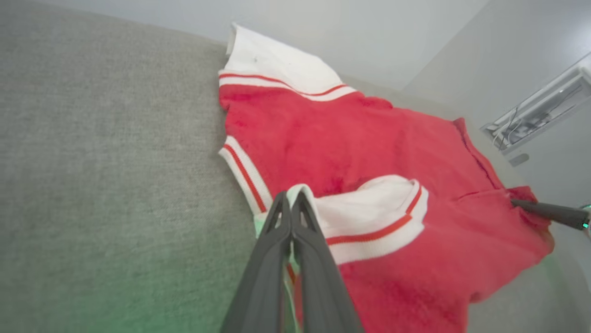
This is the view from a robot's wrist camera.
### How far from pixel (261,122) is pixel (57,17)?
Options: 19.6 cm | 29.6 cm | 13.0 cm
19.6 cm

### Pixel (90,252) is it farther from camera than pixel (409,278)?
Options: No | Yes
No

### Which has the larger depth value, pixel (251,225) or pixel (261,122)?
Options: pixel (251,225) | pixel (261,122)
pixel (261,122)

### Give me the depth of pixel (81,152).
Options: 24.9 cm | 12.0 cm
12.0 cm

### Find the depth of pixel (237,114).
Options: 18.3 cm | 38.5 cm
18.3 cm

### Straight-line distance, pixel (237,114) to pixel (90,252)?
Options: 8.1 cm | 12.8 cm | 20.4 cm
12.8 cm

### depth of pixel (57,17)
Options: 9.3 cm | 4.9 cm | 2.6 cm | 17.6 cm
17.6 cm

